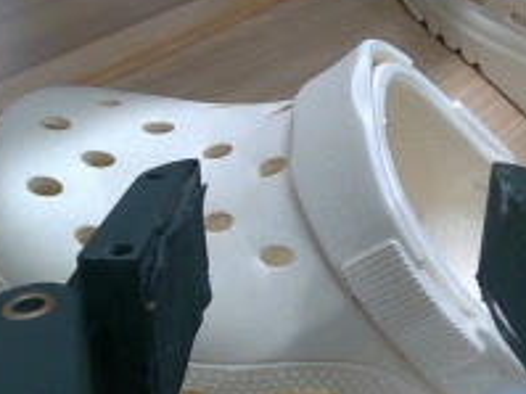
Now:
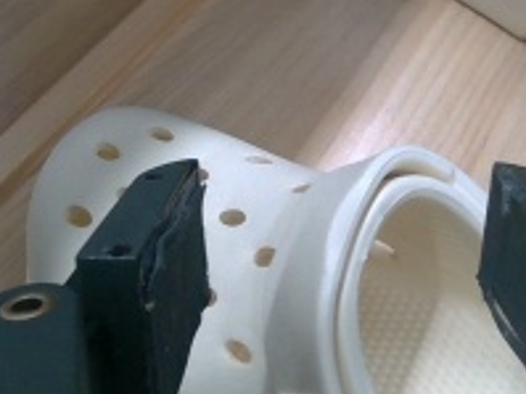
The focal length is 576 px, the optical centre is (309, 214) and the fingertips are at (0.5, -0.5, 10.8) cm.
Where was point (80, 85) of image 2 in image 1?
[104, 55]
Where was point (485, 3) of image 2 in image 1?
[508, 84]
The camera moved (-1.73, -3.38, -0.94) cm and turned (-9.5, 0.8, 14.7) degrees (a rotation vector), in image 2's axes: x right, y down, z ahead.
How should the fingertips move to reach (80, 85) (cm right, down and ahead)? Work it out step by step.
Match in image 1: (104, 55)
Lens distortion: small
Corrected for the turn = (104, 55) rotated by (9.5, -0.8, -14.7) degrees = (35, 10)
Shift in y = 10 - 85 = -75 px
Pixels from centre = 10 - 214 = -204 px
Depth = (focal length * move down - pixels from centre * move ahead) / shift = (576 * (-3.38) - (-204) * (-0.94)) / (-75) = (-1946.88 - 191.76) / (-75) = -2138.64 / (-75) = 28.5 cm
Right of the camera = (x - centre x) * depth / focal length = (80 - 309) * 28.5 / 576 = -11.3 cm
Down from the camera = (y - centre y) * depth / focal length = (85 - 214) * 28.5 / 576 = -6.4 cm
From the fingertips = (right, down, depth) - fingertips = (-11.3, -6.4, 28.5) - (0.5, -0.5, 10.8) = (-11.8, -5.9, 17.7) cm
Between the fingers? no
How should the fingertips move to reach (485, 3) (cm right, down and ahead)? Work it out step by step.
Match in image 1: (508, 84)
Lens distortion: small
Corrected for the turn = (508, 84) rotated by (9.5, -0.8, -14.7) degrees = (457, -69)
Shift in y = -69 - 3 = -72 px
Pixels from centre = -69 - 214 = -283 px
Depth = (focal length * move down - pixels from centre * move ahead) / shift = (576 * (-3.38) - (-283) * (-0.94)) / (-72) = (-1946.88 - 266.02) / (-72) = -2212.9 / (-72) = 30.7 cm
Right of the camera = (x - centre x) * depth / focal length = (485 - 309) * 30.7 / 576 = 9.4 cm
Down from the camera = (y - centre y) * depth / focal length = (3 - 214) * 30.7 / 576 = -11.2 cm
From the fingertips = (right, down, depth) - fingertips = (9.4, -11.2, 30.7) - (0.5, -0.5, 10.8) = (8.9, -10.7, 19.9) cm
Between the fingers? no
